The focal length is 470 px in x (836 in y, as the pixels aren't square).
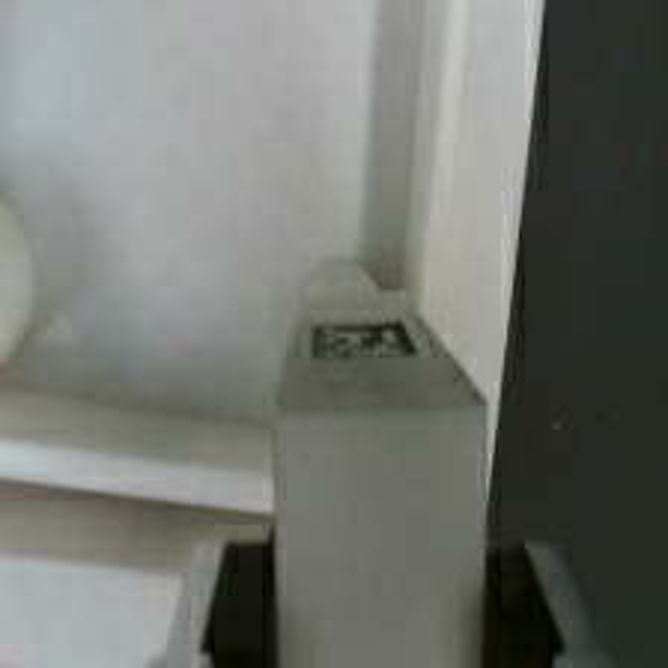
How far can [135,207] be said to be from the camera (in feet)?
0.497

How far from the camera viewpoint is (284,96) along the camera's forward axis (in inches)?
6.02

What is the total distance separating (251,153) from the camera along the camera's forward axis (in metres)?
0.154

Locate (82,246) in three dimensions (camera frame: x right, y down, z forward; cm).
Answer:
(-8.2, -1.5, 15.1)

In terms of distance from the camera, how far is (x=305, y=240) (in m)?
0.159

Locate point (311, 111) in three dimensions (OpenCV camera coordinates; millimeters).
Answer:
(-9, -40, 154)

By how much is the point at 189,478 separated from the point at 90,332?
0.046 metres

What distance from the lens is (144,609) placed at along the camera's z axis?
14.0 centimetres

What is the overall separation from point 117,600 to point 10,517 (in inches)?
1.36

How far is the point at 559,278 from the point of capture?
17.3 centimetres

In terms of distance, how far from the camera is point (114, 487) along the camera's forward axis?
0.136 meters

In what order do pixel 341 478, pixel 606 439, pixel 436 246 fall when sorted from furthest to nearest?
1. pixel 606 439
2. pixel 436 246
3. pixel 341 478

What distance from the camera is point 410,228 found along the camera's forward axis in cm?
15.6

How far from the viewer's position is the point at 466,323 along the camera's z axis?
141 millimetres

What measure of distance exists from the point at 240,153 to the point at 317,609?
0.105 m

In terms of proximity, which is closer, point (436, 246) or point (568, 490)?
point (436, 246)

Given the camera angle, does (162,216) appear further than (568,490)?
No

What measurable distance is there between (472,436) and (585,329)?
0.130 m

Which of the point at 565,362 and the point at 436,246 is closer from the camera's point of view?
the point at 436,246

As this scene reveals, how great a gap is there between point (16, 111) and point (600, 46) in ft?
0.632

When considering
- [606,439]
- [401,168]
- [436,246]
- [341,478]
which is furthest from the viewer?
[606,439]

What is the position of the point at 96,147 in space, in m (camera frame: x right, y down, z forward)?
(-0.076, -0.032, 0.148)

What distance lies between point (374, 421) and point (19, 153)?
136mm
